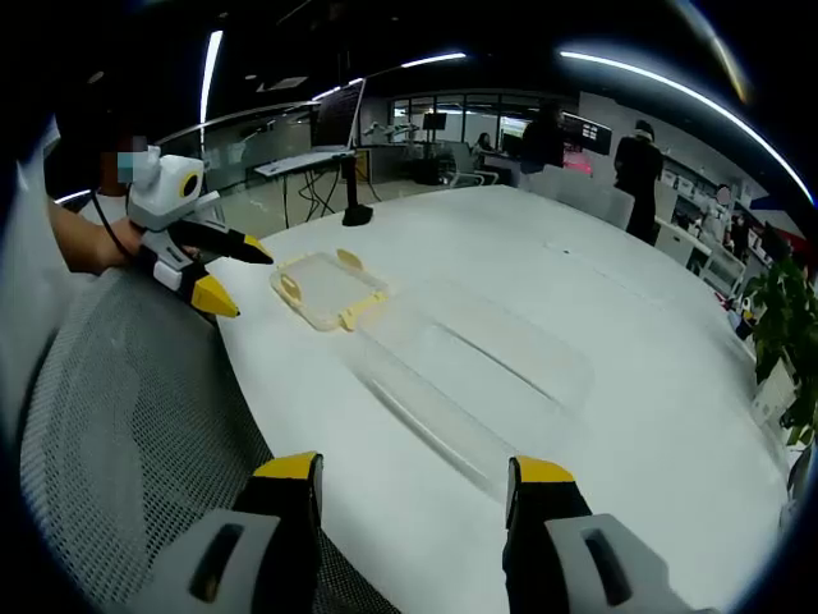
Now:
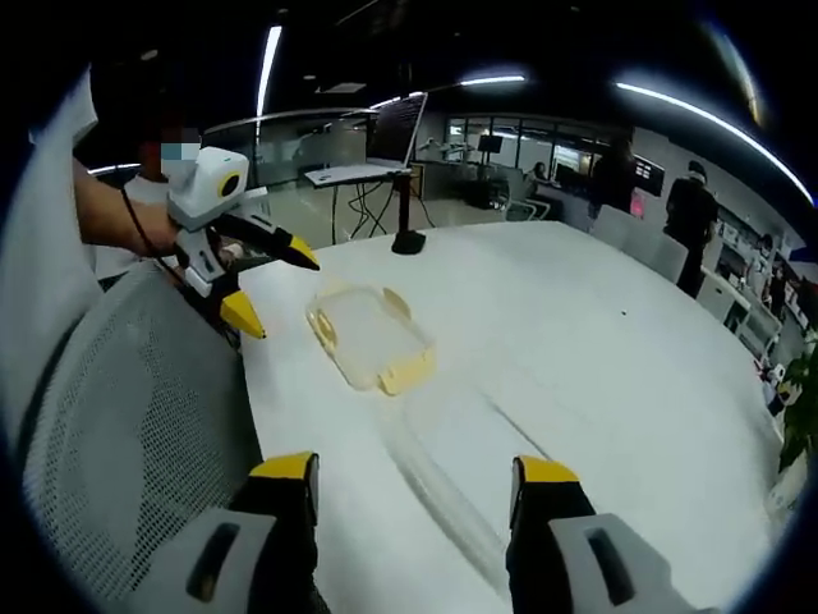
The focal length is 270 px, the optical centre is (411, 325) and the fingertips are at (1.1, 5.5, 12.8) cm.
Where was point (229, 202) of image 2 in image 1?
[188, 205]
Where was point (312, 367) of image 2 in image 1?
[282, 325]
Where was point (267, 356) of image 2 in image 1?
[241, 323]
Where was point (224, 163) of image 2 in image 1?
[184, 163]
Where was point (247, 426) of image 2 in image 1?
[232, 389]
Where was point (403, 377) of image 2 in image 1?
[358, 313]
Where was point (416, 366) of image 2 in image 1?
[371, 304]
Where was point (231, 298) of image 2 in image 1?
[203, 281]
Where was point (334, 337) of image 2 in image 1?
[298, 292]
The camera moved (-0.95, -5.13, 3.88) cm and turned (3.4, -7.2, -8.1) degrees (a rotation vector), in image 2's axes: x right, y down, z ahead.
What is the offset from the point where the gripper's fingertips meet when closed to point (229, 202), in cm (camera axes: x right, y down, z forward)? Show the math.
Match in image 1: (188, 205)
Lens distortion: too large to triangulate
Depth by eye ≈ 20.0 cm
Right of the camera ≈ -17.9 cm
Down from the camera ≈ -12.1 cm
Offset = (right, down, depth) - fingertips = (-17.9, -12.1, 20.0) - (1.1, 5.5, 12.8) = (-19.0, -17.6, 7.2) cm
Between the fingers? no
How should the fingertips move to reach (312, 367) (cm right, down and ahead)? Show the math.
Match in image 1: (282, 325)
Lens distortion: too large to triangulate
Depth by eye ≈ 27.5 cm
Right of the camera ≈ -10.7 cm
Down from the camera ≈ 4.5 cm
Offset = (right, down, depth) - fingertips = (-10.7, 4.5, 27.5) - (1.1, 5.5, 12.8) = (-11.8, -1.0, 14.7) cm
Between the fingers? no
